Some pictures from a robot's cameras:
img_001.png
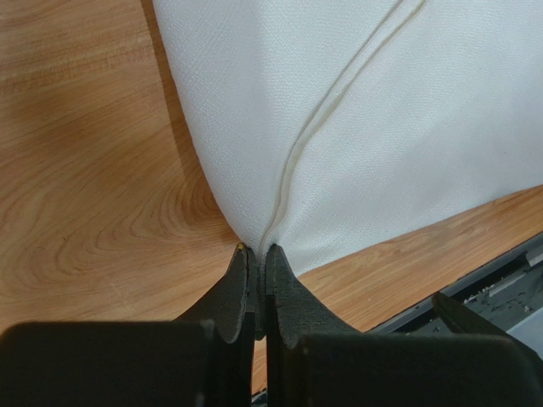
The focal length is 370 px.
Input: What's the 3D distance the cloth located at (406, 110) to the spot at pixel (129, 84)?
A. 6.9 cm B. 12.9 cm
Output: B
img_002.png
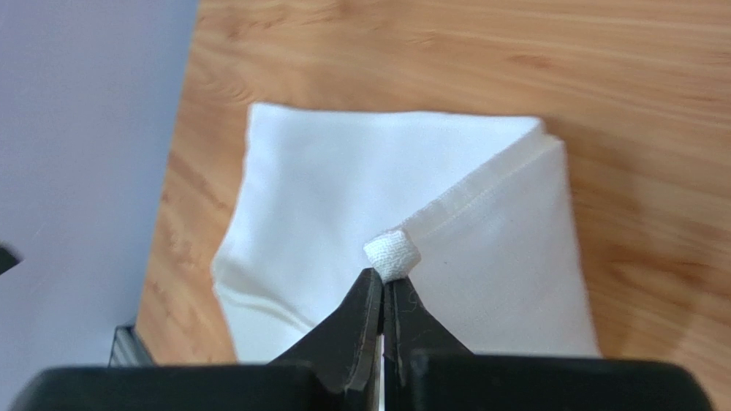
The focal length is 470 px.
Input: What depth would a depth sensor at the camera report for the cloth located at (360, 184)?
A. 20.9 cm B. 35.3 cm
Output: B
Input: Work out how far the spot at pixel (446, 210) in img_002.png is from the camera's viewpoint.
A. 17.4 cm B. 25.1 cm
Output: A
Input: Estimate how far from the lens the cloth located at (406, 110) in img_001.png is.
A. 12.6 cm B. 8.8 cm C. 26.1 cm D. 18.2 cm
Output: D
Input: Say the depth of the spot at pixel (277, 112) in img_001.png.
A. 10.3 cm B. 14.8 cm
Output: B
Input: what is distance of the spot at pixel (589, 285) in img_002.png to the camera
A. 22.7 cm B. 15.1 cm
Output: A
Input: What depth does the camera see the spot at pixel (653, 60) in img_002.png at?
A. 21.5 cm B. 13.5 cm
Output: A
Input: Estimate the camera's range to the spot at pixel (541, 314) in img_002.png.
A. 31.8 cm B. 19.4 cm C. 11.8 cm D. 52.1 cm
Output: B
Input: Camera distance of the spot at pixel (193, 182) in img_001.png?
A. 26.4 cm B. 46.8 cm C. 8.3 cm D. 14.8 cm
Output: D
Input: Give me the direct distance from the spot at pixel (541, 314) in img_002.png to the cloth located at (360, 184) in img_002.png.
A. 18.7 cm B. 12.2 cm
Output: A
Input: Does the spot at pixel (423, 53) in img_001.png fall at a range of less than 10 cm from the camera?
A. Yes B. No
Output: B
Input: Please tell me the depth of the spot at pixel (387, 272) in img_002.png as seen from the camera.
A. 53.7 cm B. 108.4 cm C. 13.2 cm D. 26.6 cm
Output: C
